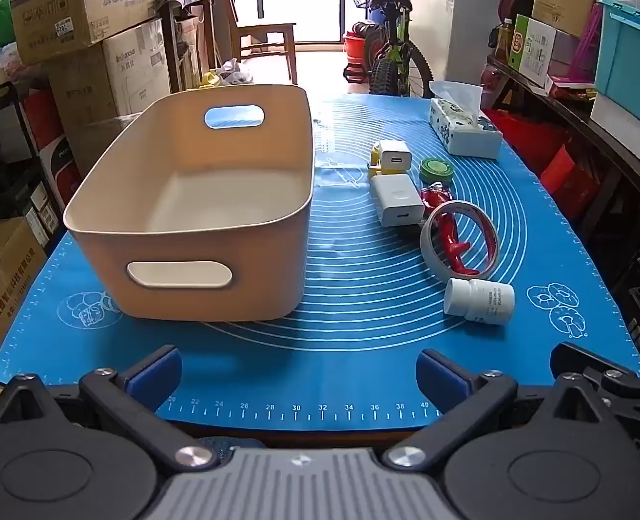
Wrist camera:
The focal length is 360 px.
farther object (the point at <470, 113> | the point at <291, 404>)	point at <470, 113>
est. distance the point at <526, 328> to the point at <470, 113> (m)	0.366
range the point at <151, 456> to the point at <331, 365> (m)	0.231
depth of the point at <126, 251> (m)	0.228
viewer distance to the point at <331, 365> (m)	0.282
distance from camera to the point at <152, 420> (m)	0.069
